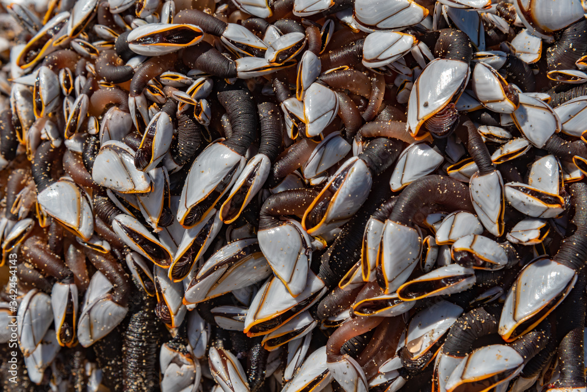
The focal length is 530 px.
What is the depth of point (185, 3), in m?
0.225
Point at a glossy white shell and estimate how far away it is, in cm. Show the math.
Pixel: (535, 291)
Endpoints: (499, 328), (563, 265)
Apparent size = √((563 − 499)² + (328 − 265)²) = 90 px
Actual size ≈ 3.2 cm
Depth = focal length × actual size / apparent size = 530 × 3.2 / 90 = 18.8 cm
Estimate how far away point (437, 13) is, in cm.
20.2
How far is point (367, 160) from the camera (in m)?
0.195
